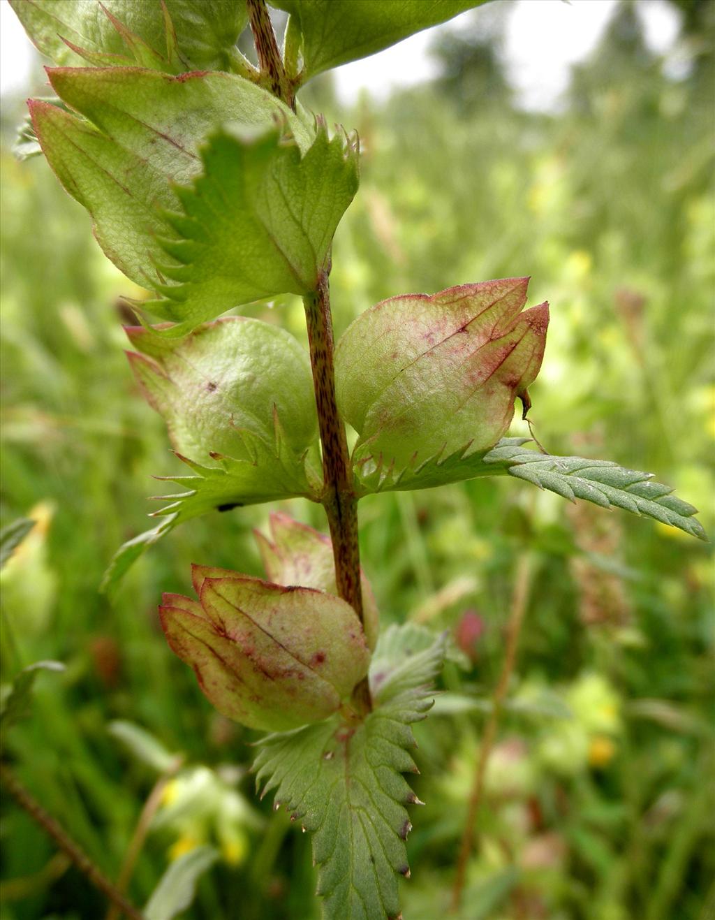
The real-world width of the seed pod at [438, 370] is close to 0.4 inches.
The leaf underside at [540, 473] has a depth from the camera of 2.7 inches.
